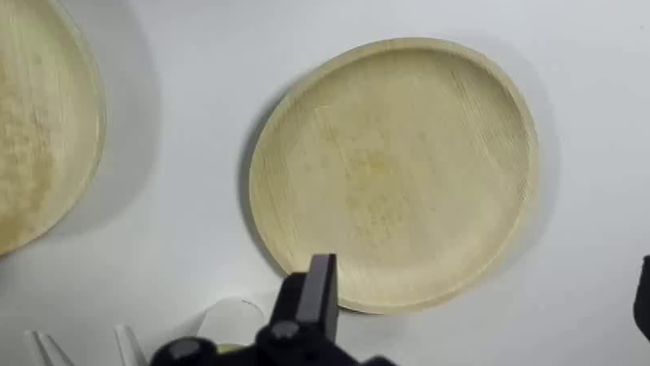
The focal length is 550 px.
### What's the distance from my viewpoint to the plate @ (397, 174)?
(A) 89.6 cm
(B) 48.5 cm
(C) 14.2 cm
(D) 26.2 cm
B

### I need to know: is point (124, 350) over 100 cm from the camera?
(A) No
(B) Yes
A

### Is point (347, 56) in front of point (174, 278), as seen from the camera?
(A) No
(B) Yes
B

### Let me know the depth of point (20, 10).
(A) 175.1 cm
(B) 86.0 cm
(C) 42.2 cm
C

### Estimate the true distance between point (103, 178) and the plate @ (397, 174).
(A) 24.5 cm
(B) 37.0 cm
A

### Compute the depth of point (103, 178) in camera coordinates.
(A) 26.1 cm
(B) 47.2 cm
B

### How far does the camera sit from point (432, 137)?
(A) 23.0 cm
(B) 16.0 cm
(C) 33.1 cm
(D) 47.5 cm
D

